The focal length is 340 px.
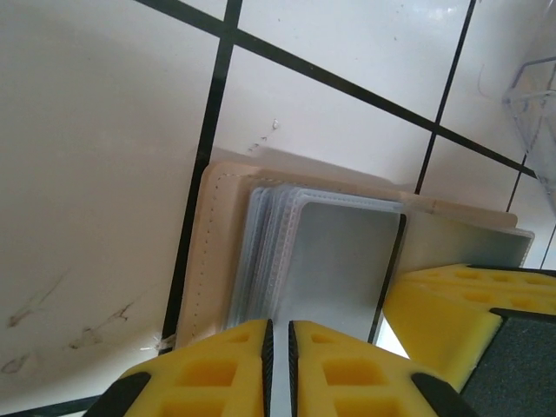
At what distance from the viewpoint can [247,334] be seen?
81mm

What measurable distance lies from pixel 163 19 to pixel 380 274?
4.09 inches

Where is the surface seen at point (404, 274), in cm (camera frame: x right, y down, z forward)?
(5.0, 2.5, 13.2)

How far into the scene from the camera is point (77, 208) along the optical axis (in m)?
0.076

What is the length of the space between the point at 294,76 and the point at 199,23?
0.100 ft

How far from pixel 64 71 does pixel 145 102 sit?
0.054 feet

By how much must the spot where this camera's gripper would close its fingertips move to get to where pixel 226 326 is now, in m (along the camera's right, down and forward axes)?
(-0.017, 0.001, 0.011)

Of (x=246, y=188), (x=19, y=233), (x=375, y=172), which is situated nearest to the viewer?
(x=19, y=233)

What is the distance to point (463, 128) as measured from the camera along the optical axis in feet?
0.513

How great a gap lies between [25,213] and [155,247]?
0.095 feet

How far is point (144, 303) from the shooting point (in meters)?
0.090

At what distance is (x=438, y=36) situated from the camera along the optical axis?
0.427 feet

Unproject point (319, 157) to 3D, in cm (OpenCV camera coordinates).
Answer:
(1.4, -1.7, 11.2)

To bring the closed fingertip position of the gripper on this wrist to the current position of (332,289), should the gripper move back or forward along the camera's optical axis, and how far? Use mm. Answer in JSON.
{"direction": "forward", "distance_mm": 20}

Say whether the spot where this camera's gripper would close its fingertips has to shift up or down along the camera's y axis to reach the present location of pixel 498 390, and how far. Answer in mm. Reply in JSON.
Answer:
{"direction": "down", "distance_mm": 19}

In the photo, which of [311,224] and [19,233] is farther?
[311,224]

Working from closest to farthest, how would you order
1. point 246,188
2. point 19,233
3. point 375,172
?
point 19,233 < point 246,188 < point 375,172

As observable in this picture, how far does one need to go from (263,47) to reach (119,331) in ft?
0.275

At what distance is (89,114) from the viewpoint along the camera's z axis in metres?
0.073

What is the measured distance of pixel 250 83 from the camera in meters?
0.092

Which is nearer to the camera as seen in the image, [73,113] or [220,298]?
[73,113]

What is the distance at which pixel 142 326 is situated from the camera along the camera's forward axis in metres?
0.092

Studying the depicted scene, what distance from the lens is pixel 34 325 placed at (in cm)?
7.7

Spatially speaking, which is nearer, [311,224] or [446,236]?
[311,224]

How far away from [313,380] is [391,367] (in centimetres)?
1.6

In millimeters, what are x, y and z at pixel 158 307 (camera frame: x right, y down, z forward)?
(-32, 26, 93)

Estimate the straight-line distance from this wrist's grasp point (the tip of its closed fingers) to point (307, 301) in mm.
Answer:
18
